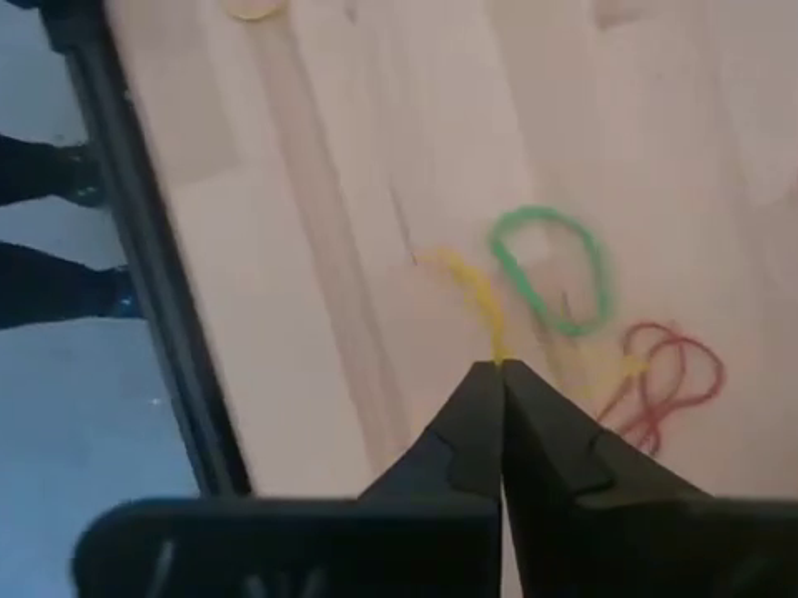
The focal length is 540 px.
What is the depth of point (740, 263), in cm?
25.3
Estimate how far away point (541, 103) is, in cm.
25.6
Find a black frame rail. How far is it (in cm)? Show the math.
Position in the image: (155, 284)
Edges: (125, 253), (174, 237)
Span in pixels = √((174 - 125)² + (253 - 237)²) = 52 px
Actual span ≈ 2.5 cm
Distance = focal length · actual span / span in pixels = 540 · 2.5 / 52 = 26.0 cm
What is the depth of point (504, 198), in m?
0.262
